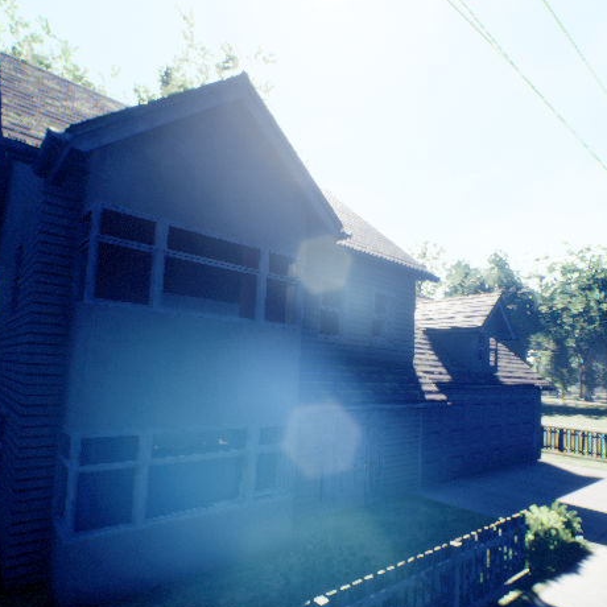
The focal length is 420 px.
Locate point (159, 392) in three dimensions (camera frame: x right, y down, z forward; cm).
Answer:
(-238, 151, 702)

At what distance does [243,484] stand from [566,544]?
674 cm

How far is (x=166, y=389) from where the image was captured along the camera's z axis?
7.11 metres

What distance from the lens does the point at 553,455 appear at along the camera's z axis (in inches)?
775

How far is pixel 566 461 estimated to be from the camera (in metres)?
18.5

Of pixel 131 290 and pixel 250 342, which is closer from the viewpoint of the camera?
pixel 131 290

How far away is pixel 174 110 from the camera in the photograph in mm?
7181

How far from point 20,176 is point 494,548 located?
13074 millimetres

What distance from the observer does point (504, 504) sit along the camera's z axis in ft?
37.9

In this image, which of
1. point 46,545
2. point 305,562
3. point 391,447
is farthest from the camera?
point 391,447

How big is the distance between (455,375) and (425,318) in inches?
142

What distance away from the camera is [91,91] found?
510 inches

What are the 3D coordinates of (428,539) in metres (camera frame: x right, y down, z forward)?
(2.80, 5.28, 8.89)

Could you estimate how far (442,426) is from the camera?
46.2 ft

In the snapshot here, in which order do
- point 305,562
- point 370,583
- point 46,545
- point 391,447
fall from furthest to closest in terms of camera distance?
point 391,447 → point 305,562 → point 46,545 → point 370,583

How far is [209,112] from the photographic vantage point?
8177 mm

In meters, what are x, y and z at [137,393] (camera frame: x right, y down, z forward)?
(-2.64, 1.48, 6.82)

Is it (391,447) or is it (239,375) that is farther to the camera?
(391,447)

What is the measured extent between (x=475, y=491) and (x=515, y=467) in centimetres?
505

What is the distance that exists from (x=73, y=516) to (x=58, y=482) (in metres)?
1.08

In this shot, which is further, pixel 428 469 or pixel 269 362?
pixel 428 469

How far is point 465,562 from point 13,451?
741 cm

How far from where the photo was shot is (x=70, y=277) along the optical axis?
24.5 ft
